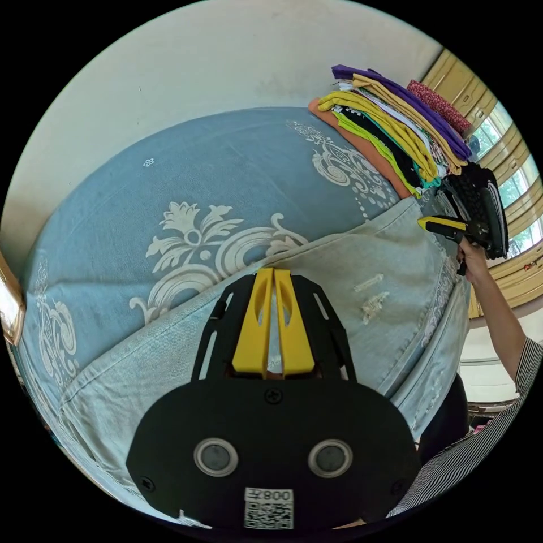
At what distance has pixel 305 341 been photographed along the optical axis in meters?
0.07

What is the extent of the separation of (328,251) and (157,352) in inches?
10.28

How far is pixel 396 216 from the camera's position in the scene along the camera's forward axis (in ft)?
0.90

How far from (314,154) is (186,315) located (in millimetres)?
401

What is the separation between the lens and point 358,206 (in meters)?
0.28

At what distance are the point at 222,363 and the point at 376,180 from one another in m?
0.49

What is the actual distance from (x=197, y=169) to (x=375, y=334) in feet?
1.30

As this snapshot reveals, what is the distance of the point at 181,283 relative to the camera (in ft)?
0.59

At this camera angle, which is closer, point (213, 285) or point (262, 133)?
point (213, 285)

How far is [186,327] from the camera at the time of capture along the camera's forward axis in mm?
168

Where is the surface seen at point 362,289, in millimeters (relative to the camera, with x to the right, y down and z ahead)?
(134, 19, 218)

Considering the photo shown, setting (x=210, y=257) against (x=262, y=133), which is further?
(x=262, y=133)

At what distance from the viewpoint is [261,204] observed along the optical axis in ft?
0.75

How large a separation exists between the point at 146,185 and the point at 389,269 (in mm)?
452

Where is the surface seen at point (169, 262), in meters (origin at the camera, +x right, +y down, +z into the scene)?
(-0.134, -0.019, 0.182)

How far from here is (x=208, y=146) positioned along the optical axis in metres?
0.24

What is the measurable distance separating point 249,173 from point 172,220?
149 millimetres

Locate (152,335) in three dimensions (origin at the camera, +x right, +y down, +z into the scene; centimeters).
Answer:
(-14.9, 7.2, 15.5)

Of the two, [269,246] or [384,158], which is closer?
[269,246]

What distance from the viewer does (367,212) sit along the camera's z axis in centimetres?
27.7

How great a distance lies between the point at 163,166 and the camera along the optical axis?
0.690ft
